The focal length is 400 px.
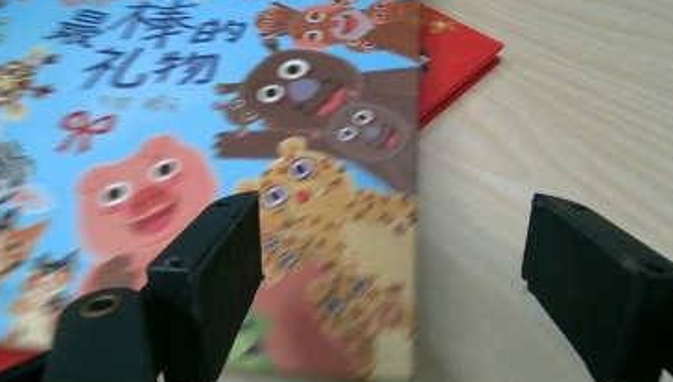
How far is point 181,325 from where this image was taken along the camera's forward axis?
0.212 ft

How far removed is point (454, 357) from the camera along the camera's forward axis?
0.443 feet

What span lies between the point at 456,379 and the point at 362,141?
0.091m

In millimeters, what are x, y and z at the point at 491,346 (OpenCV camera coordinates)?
(53, 53, 135)

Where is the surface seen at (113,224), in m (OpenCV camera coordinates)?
(-0.080, 0.012, 0.147)

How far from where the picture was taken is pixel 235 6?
0.688 feet

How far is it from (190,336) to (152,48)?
0.575ft

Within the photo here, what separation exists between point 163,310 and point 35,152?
0.148 metres

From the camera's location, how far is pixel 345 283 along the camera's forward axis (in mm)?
130

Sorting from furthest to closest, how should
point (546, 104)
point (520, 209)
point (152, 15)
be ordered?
point (152, 15) → point (546, 104) → point (520, 209)

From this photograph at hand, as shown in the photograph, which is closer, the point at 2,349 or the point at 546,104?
the point at 2,349

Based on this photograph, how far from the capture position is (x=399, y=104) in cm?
16.6

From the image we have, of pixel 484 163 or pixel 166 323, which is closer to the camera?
pixel 166 323

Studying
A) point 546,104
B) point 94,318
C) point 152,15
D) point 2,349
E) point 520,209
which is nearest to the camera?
point 94,318

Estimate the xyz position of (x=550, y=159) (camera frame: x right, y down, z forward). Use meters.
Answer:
(0.093, -0.014, 0.169)

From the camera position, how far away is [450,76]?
18.6 cm

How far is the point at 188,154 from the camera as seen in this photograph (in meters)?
0.162

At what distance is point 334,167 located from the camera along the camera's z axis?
153 mm

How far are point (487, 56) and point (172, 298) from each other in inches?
7.10

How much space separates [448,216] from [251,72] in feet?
0.354

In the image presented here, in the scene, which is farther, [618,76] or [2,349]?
[618,76]

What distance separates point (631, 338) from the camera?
63 millimetres
